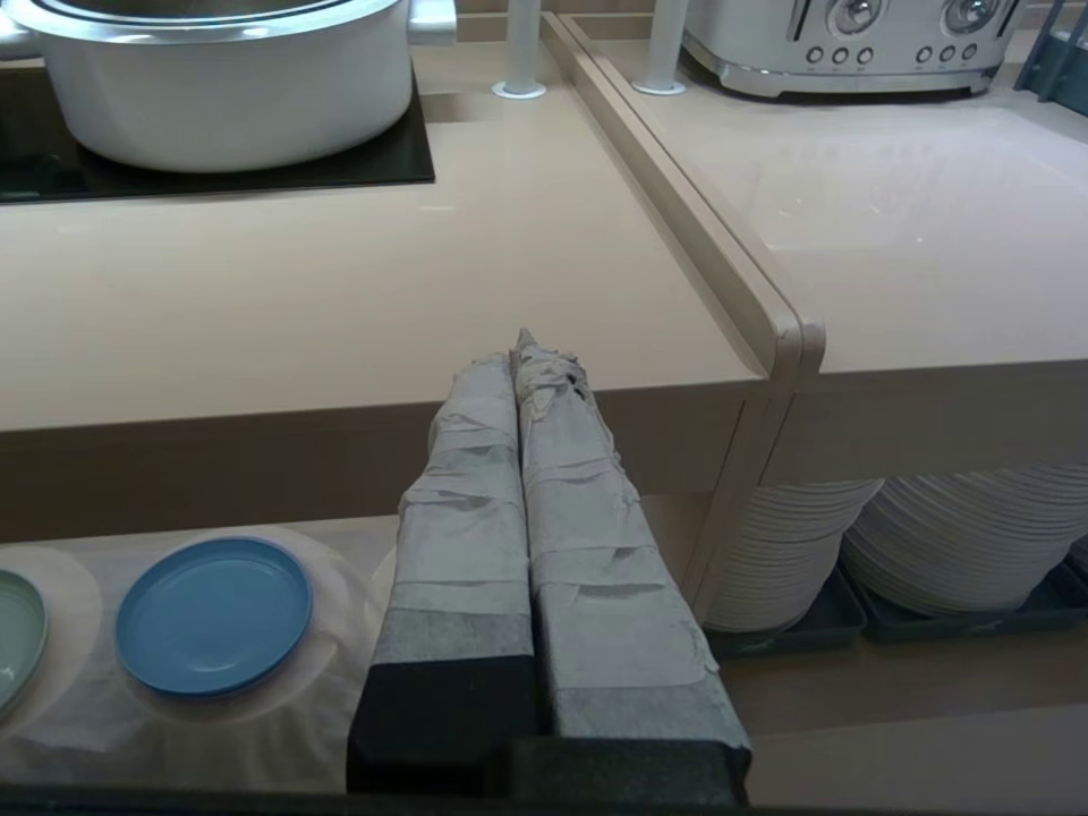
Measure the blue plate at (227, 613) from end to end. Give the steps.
Physical size ~ 19.0 cm
Edge pixels: (117, 644), (310, 591)
Size in pixels = sqrt((310 - 117)**2 + (644 - 591)**2) = 200 px
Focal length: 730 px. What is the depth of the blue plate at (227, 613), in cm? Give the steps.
Depth = focal length * physical size / size in pixels = 730 * 19.0 / 200 = 69.3 cm
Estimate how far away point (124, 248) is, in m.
0.502
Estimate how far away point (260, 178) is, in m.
0.584
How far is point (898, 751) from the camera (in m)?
0.785
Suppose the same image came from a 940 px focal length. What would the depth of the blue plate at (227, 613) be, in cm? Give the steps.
Depth = focal length * physical size / size in pixels = 940 * 19.0 / 200 = 89.3 cm
